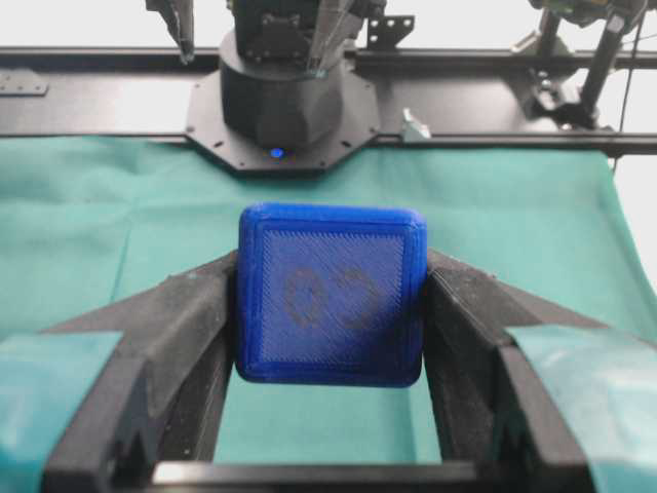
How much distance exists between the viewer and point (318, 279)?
14.7 cm

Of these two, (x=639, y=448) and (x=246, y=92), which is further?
(x=246, y=92)

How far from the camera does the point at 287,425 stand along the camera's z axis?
0.460m

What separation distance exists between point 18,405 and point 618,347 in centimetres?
8.6

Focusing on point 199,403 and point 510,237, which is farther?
point 510,237

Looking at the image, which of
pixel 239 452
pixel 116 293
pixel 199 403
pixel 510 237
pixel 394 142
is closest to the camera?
pixel 199 403

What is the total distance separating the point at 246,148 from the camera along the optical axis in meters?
0.633

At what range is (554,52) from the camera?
30.90 inches

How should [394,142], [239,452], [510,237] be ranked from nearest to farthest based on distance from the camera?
[239,452]
[510,237]
[394,142]

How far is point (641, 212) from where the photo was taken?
62.3cm

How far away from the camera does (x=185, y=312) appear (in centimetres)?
11.7

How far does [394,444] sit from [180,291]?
36.0 centimetres

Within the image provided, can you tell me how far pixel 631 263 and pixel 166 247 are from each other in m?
0.411

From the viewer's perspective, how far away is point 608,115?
2.389 ft

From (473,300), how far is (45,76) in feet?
2.433

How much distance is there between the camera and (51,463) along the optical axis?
0.278 ft

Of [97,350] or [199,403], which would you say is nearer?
[97,350]

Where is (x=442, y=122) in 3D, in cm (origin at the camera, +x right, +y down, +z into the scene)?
(13.7, -13.0, 70.9)

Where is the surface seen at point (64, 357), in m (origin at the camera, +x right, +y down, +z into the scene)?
(-0.036, 0.016, 0.093)

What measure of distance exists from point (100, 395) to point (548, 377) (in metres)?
0.062

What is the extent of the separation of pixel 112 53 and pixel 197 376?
0.704m

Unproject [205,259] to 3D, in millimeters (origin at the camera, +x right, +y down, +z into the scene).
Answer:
(-96, 14, 564)

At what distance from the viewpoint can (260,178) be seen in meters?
0.631
